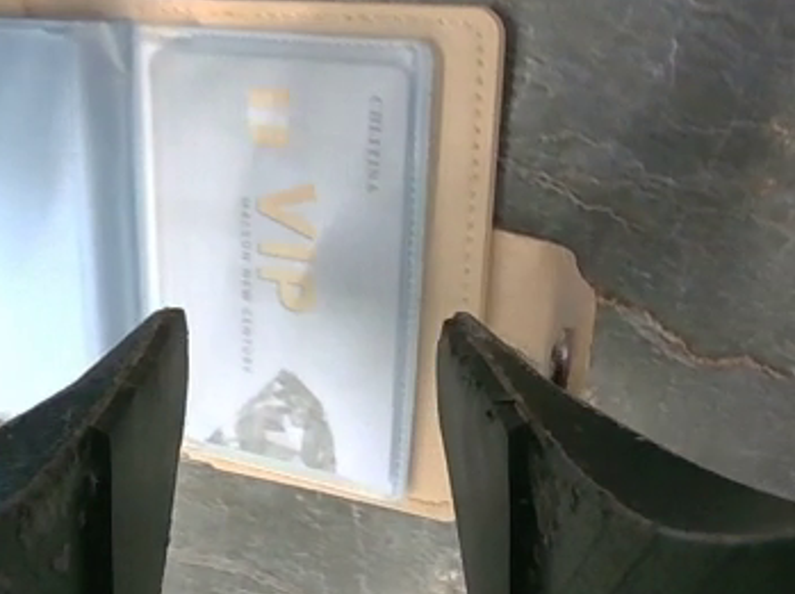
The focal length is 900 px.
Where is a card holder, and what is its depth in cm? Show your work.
Position in the image: (76, 99)
Endpoints: (200, 459), (221, 0)
Span in pixels = sqrt((221 - 200)^2 + (459 - 0)^2) = 459 px
Physical span ≈ 10.0 cm
Depth = focal length * physical span / span in pixels = 900 * 10.0 / 459 = 19.6 cm
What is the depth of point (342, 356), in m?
0.18
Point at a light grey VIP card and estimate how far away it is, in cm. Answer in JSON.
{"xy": [283, 139], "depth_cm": 17.2}
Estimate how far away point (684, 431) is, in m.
0.17
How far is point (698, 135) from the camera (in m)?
0.15
